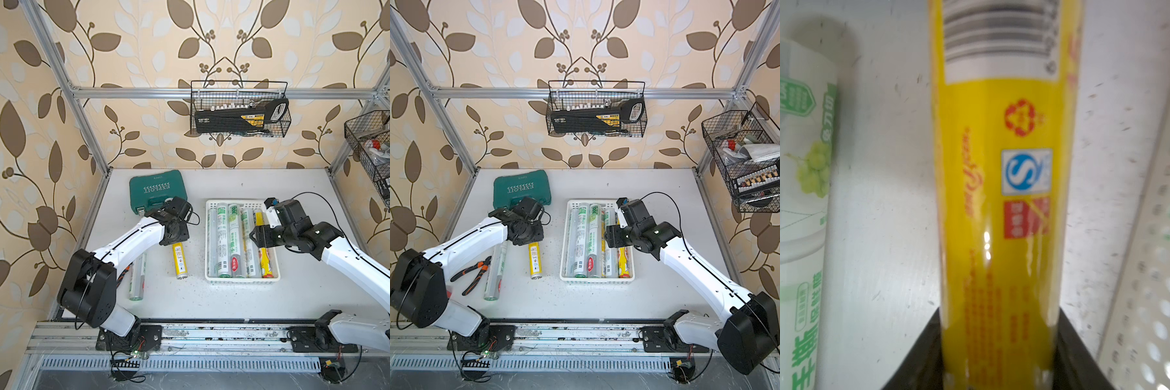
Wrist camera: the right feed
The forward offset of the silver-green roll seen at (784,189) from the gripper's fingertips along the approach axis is 5.1 centimetres.
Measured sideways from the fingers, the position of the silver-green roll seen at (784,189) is 12.3 centimetres left.
